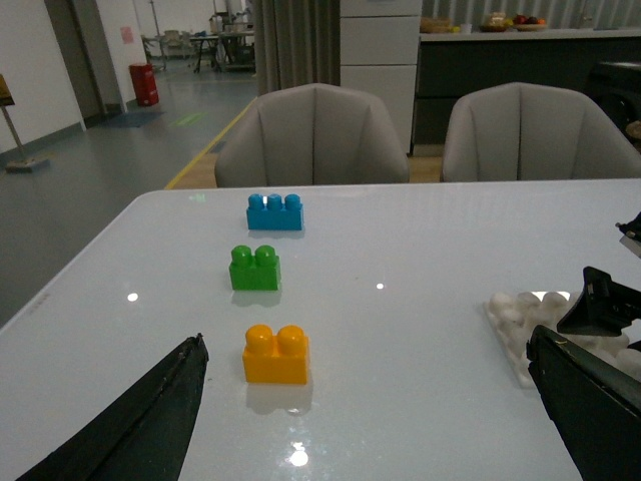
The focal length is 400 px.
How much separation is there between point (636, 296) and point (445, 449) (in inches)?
8.48

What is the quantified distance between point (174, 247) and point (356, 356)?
38.9cm

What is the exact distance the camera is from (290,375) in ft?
1.323

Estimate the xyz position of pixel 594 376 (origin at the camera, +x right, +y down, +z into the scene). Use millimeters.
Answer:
(54, 26, 79)

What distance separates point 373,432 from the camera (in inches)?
14.28

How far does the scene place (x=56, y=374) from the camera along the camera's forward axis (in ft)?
1.443

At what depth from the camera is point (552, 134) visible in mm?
988

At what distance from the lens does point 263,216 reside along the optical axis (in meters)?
0.694

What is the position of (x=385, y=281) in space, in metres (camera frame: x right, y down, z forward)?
(0.092, 0.049, 0.570)

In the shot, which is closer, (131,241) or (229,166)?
(131,241)

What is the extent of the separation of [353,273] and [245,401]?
255mm

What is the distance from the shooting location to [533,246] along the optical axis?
2.112 feet

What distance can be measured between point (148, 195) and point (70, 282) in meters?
0.336

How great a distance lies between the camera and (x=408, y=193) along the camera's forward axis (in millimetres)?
853

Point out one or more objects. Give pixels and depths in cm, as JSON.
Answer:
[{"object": "yellow block", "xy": [275, 355], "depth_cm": 39.3}]

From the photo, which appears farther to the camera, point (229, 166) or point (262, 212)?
point (229, 166)

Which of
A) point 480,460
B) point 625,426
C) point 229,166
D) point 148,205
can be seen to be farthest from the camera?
point 229,166

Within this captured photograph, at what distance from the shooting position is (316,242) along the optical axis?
2.209 ft
